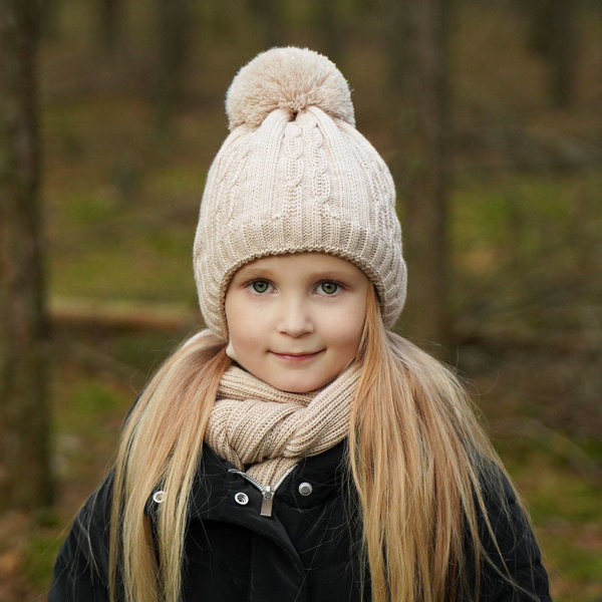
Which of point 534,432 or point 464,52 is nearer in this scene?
point 534,432

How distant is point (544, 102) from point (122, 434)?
58.3 feet

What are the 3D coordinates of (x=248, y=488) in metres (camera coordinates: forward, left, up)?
(1.99, 0.13, -0.47)

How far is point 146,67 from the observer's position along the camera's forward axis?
21.2 metres

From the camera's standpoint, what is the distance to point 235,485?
6.54ft

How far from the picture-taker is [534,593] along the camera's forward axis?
2.03 meters

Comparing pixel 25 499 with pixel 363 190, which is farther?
pixel 25 499

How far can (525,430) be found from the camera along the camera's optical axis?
5496mm

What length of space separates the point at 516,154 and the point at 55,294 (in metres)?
4.83

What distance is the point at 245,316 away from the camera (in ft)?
6.70

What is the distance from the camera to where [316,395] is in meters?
2.06

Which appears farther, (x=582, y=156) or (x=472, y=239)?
(x=472, y=239)

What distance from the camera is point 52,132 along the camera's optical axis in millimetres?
15789

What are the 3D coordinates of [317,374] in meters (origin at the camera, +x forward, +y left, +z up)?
(2.05, -0.04, -0.19)

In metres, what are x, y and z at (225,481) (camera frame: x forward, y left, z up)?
(2.01, 0.19, -0.45)

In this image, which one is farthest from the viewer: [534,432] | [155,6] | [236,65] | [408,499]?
[236,65]

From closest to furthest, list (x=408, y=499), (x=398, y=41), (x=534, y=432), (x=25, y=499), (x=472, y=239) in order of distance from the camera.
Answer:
(x=408, y=499) → (x=25, y=499) → (x=534, y=432) → (x=472, y=239) → (x=398, y=41)

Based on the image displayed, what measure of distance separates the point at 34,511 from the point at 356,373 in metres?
2.86

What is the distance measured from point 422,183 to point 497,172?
2751 millimetres

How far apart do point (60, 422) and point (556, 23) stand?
55.1ft

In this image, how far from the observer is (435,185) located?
5.52m

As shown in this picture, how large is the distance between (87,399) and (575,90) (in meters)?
15.8

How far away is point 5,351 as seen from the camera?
13.6 feet
